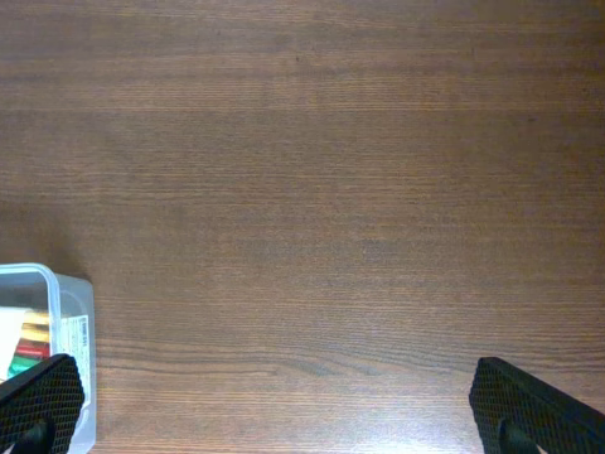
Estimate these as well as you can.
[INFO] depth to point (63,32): 44 cm
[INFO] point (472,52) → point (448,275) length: 26 cm
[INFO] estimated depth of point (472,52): 48 cm
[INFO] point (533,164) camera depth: 46 cm
